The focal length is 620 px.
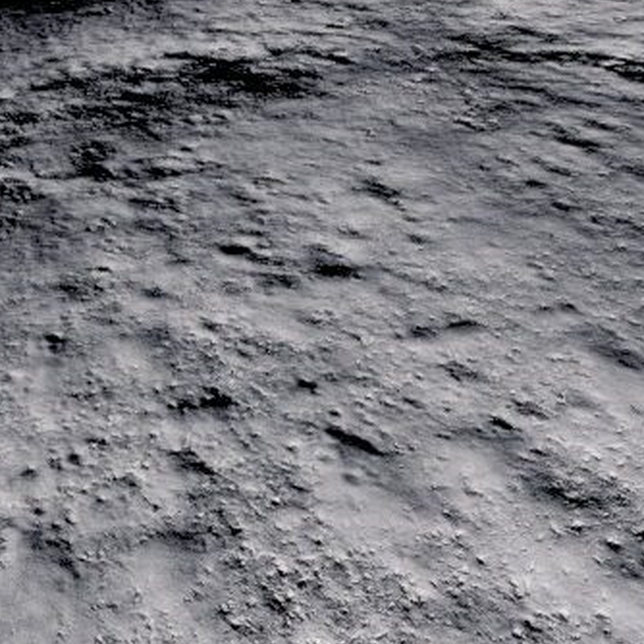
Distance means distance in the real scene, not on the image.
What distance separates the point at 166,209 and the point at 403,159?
19.4 ft

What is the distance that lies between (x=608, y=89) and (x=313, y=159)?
8285mm

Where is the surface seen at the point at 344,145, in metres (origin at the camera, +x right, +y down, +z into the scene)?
(0.57, -4.68, 15.72)

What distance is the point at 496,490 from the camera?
26.8ft

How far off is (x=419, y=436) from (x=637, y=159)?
9033 millimetres

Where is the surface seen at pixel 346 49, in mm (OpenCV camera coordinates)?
(871, -9820, 20918)

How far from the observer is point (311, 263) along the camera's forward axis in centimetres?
1212

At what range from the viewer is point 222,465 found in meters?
8.82

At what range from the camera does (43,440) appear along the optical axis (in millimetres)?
9473

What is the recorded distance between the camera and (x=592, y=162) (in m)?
13.7

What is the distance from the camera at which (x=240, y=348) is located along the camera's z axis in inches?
415

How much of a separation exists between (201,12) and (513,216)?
21451mm

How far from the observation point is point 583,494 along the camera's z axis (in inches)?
316

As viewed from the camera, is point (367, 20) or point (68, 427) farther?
point (367, 20)

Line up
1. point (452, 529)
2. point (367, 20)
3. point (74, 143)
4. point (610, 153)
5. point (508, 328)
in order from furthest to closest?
point (367, 20), point (74, 143), point (610, 153), point (508, 328), point (452, 529)

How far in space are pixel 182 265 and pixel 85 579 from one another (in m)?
6.41

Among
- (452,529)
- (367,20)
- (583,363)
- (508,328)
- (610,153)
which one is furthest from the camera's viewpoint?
(367,20)

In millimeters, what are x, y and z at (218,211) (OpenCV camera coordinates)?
(-2424, -2633, 14076)

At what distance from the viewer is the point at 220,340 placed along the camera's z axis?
35.2 ft

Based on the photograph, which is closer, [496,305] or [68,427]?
[68,427]

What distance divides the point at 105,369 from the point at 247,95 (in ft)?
39.2

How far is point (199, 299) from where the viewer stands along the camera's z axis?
11.7 meters

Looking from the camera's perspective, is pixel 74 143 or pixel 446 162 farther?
pixel 74 143
